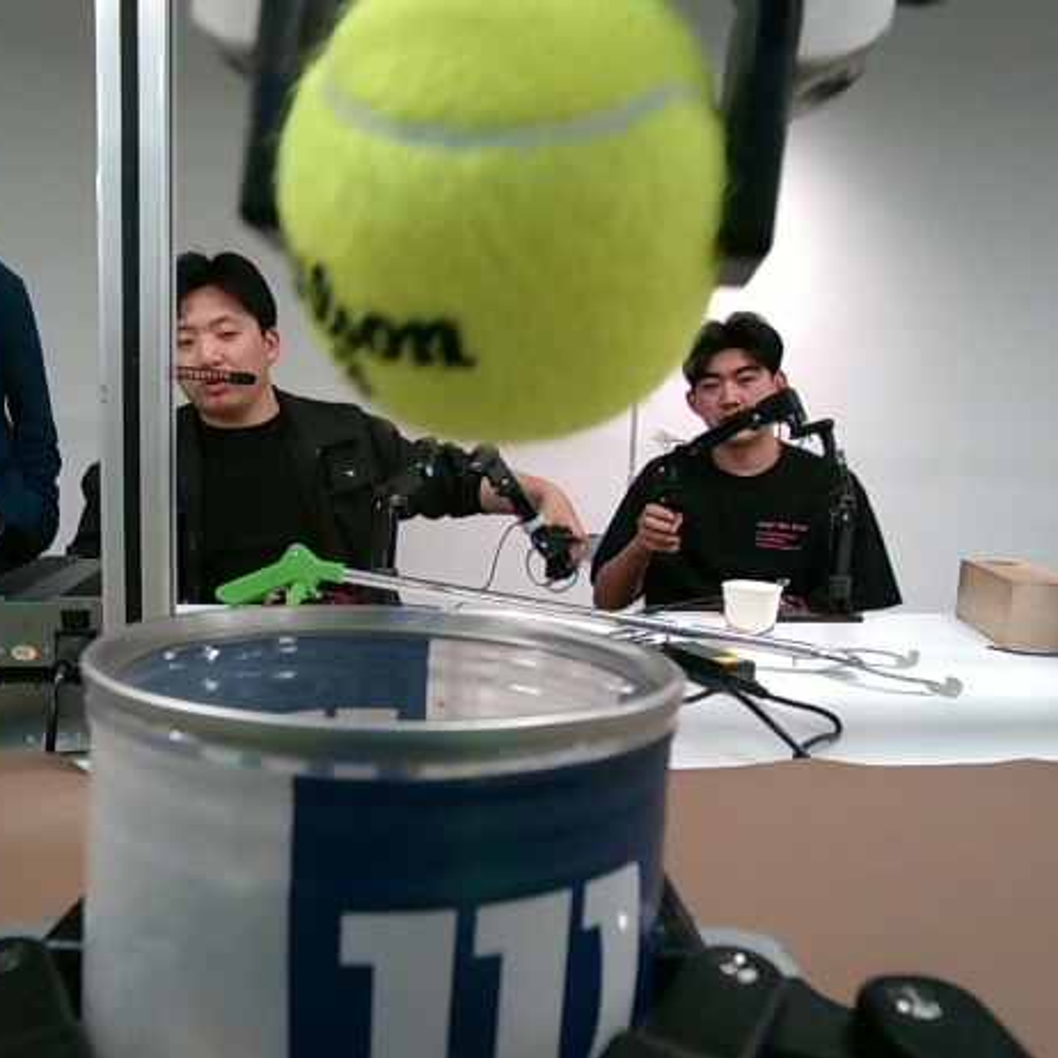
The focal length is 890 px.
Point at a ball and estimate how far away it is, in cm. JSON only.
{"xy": [502, 211], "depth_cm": 15.2}
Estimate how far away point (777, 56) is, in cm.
16.3
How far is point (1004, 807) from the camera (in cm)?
61.2
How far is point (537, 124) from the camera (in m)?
0.147
